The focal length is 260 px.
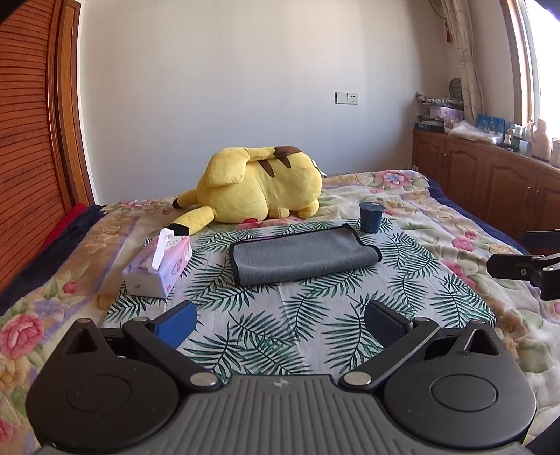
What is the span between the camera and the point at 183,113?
4.819 ft

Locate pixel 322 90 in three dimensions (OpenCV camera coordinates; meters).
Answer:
(0.268, -1.027, 1.537)

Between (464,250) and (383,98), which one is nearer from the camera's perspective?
(464,250)

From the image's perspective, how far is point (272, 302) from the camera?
0.42 metres

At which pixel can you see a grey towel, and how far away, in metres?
(301, 257), 0.527 metres

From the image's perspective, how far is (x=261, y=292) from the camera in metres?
0.45

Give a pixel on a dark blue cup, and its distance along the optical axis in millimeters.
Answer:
(371,217), 615 millimeters

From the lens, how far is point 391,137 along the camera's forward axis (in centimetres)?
175.6

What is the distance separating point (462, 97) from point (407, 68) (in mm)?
496

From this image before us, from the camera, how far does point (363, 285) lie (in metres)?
0.45

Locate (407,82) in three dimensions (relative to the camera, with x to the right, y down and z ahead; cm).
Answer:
(96.2, -122.8, 155.4)

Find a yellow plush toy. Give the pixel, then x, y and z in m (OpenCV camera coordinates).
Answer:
(259, 186), at (-0.067, -0.164, 0.745)

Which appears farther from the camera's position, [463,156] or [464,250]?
[463,156]

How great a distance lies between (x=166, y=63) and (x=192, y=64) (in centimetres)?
18.1

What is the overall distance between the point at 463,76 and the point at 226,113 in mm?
1716

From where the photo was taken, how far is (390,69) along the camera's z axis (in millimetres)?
1498

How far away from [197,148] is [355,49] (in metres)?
1.31

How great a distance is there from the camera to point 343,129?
169.0 cm

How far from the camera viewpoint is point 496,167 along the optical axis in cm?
101.9

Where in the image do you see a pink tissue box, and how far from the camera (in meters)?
(162, 270), 0.419 meters

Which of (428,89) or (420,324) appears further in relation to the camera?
(428,89)
